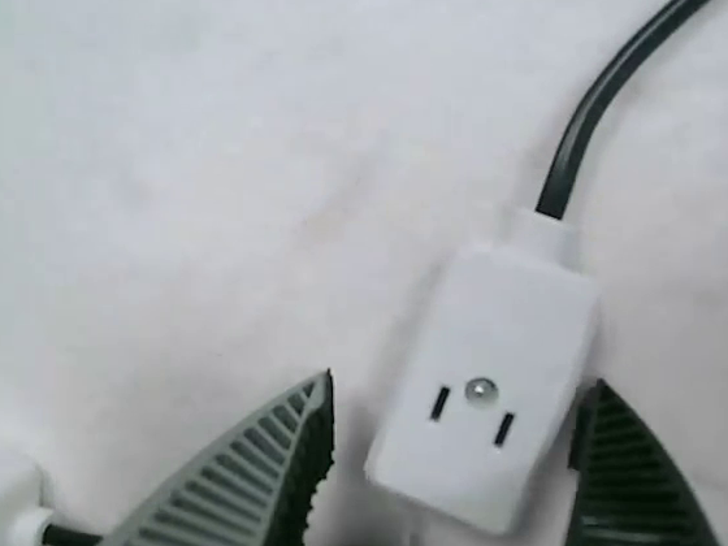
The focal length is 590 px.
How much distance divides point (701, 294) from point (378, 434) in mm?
66

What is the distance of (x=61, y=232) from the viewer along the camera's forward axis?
0.457 feet

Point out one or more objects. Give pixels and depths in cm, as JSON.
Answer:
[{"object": "white outlet socket", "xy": [485, 381], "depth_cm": 10.4}]

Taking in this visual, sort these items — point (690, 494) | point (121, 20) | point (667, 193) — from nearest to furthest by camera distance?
point (690, 494)
point (667, 193)
point (121, 20)

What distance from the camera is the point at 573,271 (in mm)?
106

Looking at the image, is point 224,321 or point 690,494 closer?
point 690,494

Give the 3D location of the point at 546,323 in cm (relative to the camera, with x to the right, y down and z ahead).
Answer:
(3.2, 0.9, 10.3)

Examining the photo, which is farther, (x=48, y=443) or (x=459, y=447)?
(x=48, y=443)

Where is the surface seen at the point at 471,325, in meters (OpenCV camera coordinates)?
(0.019, 0.010, 0.106)

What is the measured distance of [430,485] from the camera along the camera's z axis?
0.106 meters

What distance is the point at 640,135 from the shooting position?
0.109m

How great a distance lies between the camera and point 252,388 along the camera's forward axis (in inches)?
5.25

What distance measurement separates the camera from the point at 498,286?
106mm

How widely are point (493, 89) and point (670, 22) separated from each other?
1.25 inches

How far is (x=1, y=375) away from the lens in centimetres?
14.8

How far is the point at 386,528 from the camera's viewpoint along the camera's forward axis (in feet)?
0.427

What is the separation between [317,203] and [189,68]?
0.040m

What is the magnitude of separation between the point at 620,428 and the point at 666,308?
27mm
